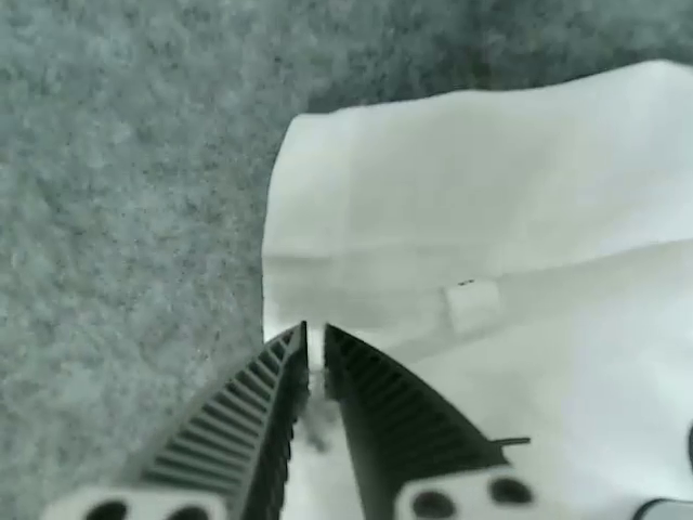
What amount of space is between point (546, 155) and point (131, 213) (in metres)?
0.109

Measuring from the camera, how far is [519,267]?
0.131 m

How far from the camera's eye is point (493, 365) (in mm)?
136

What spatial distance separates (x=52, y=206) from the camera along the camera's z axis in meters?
0.128

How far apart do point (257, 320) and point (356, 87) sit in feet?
0.223

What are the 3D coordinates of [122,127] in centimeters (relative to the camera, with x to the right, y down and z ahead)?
(-5.6, -3.4, 12.5)

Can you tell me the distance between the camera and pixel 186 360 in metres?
0.139

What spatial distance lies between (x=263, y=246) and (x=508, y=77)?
78mm

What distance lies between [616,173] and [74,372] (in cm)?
15.6

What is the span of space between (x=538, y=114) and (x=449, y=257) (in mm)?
42

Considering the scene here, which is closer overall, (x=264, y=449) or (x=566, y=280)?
(x=264, y=449)

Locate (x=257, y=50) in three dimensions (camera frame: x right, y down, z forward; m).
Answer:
(-0.022, -0.053, 0.123)

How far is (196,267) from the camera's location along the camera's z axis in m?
0.133

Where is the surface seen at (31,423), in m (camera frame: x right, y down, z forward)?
(-0.090, 0.046, 0.141)

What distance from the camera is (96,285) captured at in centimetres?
13.3

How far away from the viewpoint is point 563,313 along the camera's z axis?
13.4 centimetres

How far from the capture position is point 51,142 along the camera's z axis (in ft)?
0.409

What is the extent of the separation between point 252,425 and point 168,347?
5.6cm

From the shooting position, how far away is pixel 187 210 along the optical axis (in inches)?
5.10

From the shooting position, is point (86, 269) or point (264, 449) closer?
point (264, 449)

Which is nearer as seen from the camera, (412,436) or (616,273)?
(412,436)
